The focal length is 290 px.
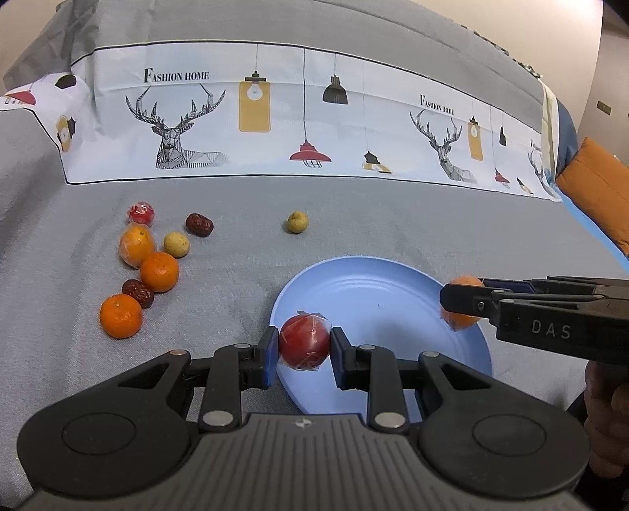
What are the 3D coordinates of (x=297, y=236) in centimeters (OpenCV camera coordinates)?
(-1.1, -3.2, 34.8)

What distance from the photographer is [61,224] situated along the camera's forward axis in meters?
0.267

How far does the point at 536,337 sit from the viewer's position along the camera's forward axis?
3.74 inches

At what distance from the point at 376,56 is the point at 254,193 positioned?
45.2cm

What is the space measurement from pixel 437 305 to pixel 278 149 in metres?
0.385

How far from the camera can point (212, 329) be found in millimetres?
228

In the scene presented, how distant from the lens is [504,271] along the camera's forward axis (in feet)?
1.228

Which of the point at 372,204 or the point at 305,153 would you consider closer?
the point at 372,204

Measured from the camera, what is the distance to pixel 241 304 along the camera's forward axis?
0.255 meters

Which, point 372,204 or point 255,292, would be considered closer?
point 255,292

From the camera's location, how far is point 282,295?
23.5 cm

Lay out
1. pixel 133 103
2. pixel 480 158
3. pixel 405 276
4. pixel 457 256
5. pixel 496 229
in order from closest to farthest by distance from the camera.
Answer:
pixel 405 276, pixel 457 256, pixel 133 103, pixel 496 229, pixel 480 158

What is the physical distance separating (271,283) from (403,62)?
0.626 metres

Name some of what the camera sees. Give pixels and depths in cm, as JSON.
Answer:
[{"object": "wrapped red fruit", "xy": [304, 342], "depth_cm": 13.6}, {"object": "blue plate", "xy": [393, 283], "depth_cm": 29.4}]

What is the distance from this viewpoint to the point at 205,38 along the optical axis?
407 millimetres

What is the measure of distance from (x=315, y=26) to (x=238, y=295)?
563mm

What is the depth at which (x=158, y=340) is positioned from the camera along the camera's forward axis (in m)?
0.208

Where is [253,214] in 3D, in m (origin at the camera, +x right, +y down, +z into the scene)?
(-0.067, -0.063, 0.367)
